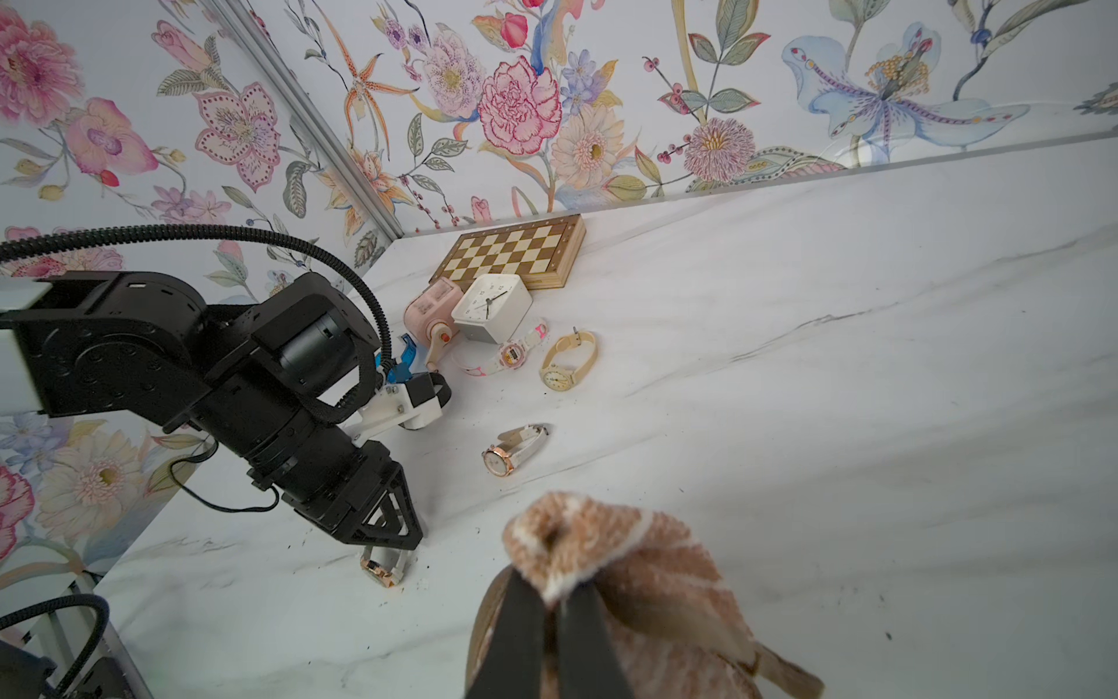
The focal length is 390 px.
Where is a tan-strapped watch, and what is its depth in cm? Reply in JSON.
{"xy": [561, 377], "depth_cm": 41.2}
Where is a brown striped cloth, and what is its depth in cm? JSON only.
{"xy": [661, 588], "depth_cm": 8.2}
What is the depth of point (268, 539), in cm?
45.8
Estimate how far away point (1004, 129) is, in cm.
41.7
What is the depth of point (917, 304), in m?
0.33
